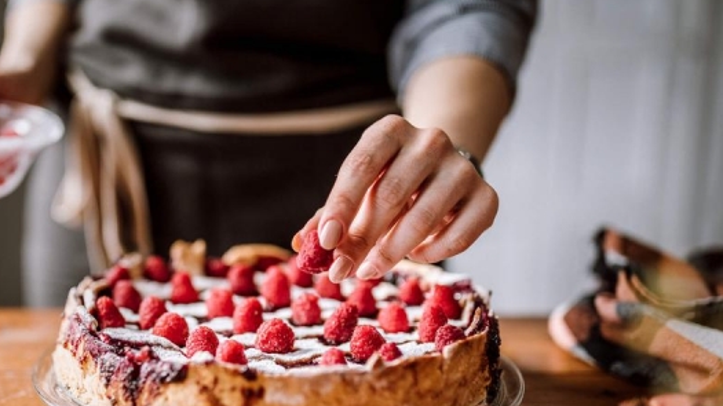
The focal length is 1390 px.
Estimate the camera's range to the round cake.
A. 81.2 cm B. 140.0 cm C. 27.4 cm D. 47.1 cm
A
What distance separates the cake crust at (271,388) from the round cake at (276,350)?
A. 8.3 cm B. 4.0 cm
A
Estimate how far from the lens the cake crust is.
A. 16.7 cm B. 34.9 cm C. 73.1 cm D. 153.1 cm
C
